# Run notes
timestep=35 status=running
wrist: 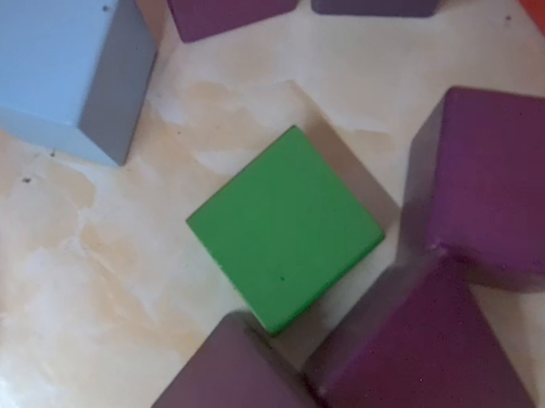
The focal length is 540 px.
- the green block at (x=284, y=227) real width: 30 mm
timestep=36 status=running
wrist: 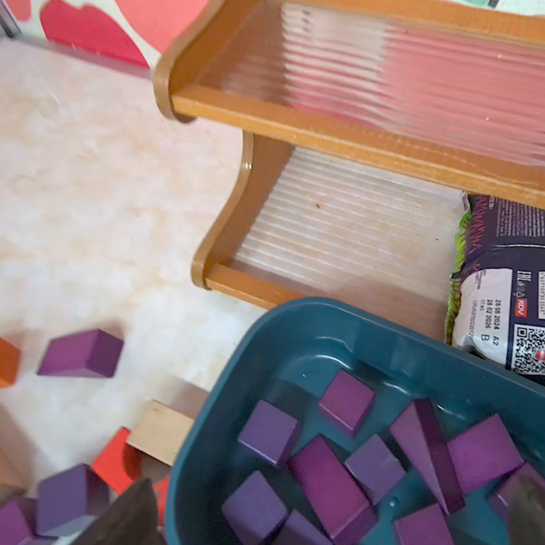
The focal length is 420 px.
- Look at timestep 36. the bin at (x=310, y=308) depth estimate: 288 mm
